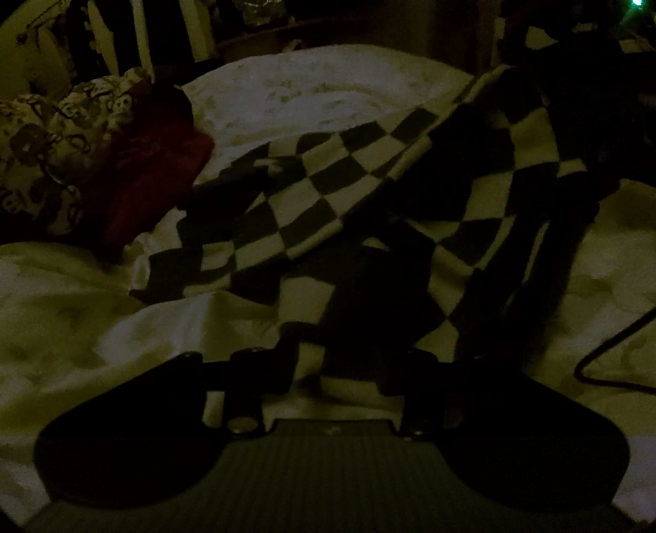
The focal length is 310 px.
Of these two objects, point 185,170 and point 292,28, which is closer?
point 185,170

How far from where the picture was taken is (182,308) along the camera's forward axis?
227mm

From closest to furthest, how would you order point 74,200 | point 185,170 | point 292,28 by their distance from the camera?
point 74,200 < point 185,170 < point 292,28

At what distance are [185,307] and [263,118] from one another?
1.598 feet

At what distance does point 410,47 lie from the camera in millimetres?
1876

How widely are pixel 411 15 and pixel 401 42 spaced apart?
0.255 meters

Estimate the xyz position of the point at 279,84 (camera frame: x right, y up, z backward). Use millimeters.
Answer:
(-134, 460, -681)

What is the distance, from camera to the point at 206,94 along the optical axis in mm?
747

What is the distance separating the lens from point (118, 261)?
396 mm

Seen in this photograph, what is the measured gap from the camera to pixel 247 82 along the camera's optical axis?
0.730 metres

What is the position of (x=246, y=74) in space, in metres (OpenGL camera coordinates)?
(-0.254, 0.564, -0.764)

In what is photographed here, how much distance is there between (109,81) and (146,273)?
43.1 centimetres

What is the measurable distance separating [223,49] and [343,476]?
2.022 metres

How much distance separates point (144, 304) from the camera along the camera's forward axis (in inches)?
10.34

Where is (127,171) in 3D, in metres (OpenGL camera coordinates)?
(-0.326, 0.146, -0.392)

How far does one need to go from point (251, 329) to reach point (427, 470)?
7.85 inches

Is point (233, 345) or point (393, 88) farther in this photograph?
point (393, 88)

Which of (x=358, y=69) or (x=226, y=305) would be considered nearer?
(x=226, y=305)

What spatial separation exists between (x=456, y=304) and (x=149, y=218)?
448 mm

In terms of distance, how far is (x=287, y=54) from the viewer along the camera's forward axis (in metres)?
0.844

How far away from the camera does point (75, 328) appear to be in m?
0.165

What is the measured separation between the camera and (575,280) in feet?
0.618

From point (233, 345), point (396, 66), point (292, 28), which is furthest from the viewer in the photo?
point (292, 28)
